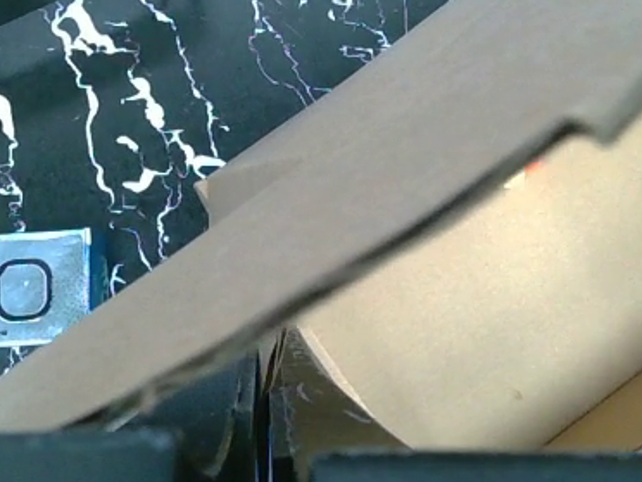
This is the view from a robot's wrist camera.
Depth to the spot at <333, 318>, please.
It's 315 millimeters away.
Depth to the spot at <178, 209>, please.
It's 320 millimeters away.
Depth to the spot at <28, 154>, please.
It's 317 millimeters away.
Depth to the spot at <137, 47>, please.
It's 332 millimeters away.
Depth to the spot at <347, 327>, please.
It's 315 millimeters away.
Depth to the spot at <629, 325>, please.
It's 326 millimeters away.
